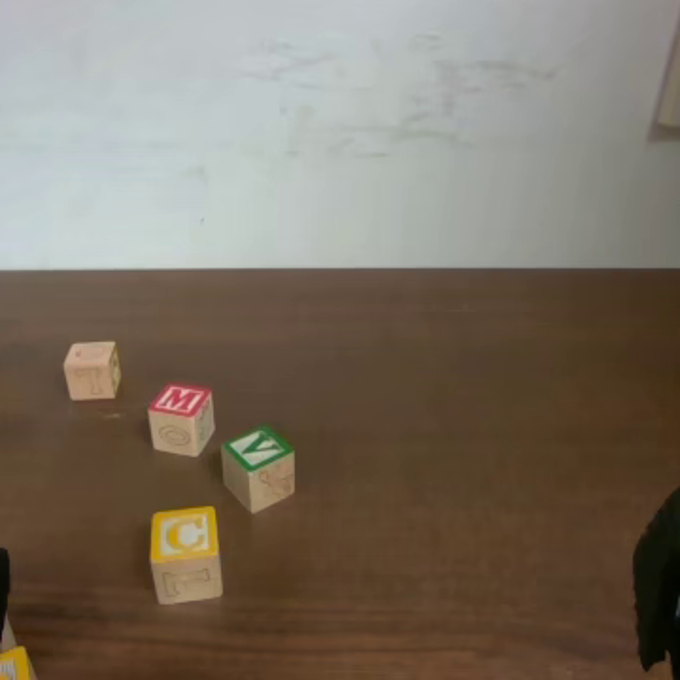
What width must the gripper clear to close on the block at (187,577)?
Answer: 30 millimetres
